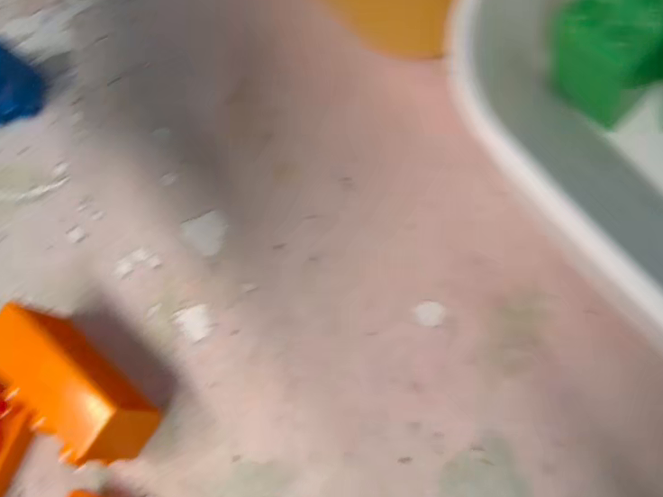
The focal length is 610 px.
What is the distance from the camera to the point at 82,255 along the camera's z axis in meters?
0.28

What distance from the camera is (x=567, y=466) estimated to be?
0.661 ft

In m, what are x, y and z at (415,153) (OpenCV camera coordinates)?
(0.036, -0.037, 0.248)

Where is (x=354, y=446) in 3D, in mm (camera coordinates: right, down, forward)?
(9, 65, 222)

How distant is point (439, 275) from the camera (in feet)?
0.76

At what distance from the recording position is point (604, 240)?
15.5cm

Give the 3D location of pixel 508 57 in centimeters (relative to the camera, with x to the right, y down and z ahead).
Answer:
(6.5, -6.5, 21.3)

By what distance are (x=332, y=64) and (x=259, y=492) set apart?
6.56 inches

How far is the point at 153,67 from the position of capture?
297 millimetres

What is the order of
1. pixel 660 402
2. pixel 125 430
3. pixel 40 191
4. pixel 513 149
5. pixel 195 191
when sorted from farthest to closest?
pixel 40 191
pixel 195 191
pixel 125 430
pixel 660 402
pixel 513 149

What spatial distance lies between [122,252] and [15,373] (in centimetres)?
6.2

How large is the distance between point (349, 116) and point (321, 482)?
0.14m

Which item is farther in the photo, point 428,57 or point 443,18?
point 428,57

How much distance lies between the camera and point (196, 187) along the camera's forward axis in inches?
10.64

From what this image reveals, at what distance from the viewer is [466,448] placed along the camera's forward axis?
211 mm

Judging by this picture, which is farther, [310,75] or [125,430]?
[310,75]

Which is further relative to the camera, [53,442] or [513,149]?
[53,442]

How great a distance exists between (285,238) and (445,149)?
74mm

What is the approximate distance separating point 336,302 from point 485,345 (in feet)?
0.19

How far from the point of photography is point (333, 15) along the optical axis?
0.28 metres

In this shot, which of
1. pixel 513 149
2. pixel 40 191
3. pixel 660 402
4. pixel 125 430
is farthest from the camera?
pixel 40 191

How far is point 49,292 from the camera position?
10.76 inches
